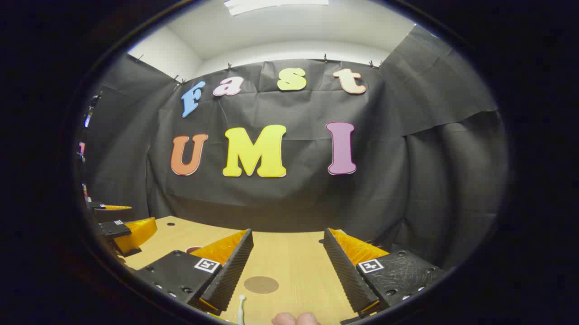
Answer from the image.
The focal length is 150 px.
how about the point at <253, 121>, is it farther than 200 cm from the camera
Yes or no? No.
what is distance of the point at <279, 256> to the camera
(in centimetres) It's 46.0 cm away.
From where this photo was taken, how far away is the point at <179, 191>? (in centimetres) Its depth is about 73.4 cm.
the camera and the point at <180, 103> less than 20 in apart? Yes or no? No.
